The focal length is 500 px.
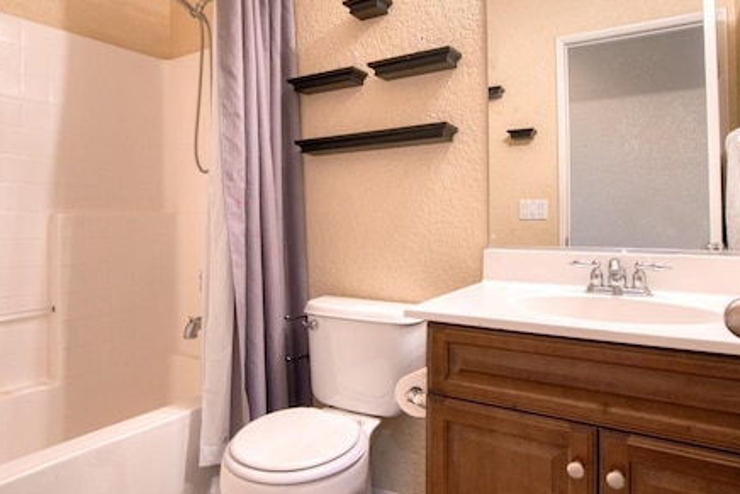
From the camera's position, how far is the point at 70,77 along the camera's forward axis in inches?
79.6

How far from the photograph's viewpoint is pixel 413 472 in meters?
1.84

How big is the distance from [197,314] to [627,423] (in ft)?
6.33

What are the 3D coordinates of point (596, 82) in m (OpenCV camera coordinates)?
(0.67, -0.49, 1.49)

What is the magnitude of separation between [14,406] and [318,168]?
1449 millimetres

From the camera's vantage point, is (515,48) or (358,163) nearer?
(515,48)

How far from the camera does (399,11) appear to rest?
179 centimetres

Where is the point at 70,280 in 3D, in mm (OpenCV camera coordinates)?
(-1246, 138, 2017)

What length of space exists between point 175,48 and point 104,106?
20.5 inches

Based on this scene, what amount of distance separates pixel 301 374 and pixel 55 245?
1.13 metres

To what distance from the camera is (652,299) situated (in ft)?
4.29

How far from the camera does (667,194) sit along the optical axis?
1428mm

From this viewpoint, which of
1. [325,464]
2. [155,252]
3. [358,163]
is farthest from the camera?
[155,252]

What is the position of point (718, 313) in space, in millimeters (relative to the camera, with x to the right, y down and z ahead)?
(780, 144, 1182)

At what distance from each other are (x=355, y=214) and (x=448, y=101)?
0.55 metres

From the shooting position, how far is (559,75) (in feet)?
5.06

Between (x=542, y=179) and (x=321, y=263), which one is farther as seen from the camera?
(x=321, y=263)

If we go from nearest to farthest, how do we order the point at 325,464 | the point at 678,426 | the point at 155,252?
1. the point at 678,426
2. the point at 325,464
3. the point at 155,252

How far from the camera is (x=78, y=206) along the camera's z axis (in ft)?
6.85

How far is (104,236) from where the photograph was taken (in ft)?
7.01

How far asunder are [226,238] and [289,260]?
0.37 meters

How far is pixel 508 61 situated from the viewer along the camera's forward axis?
1.60 metres
